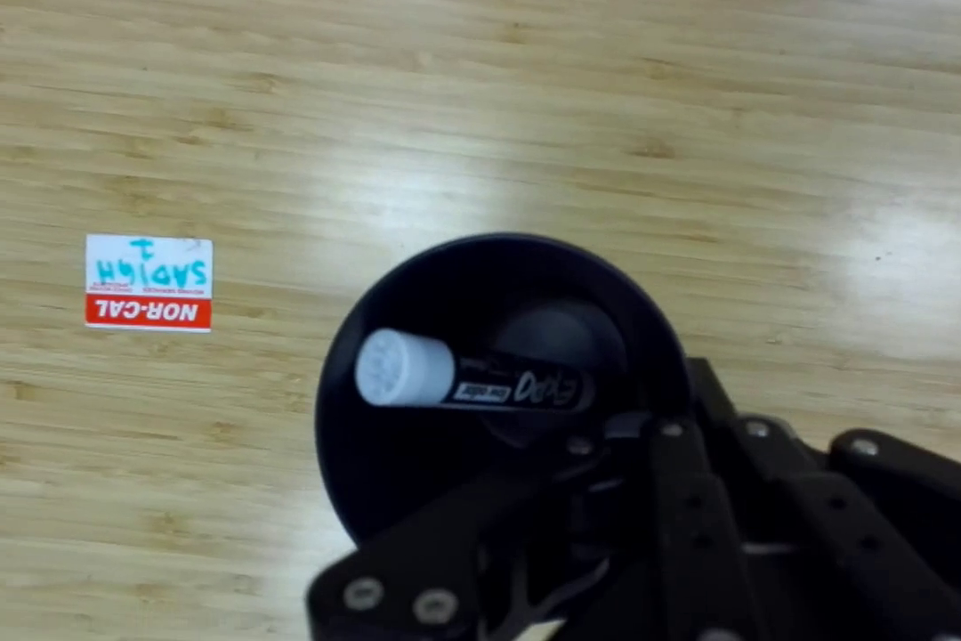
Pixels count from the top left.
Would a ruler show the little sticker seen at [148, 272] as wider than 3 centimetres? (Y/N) Y
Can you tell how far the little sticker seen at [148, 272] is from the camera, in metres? 0.264 metres
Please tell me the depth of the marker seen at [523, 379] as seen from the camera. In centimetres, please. 19.6 centimetres
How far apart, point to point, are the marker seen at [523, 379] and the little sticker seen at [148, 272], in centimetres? 17.4 centimetres
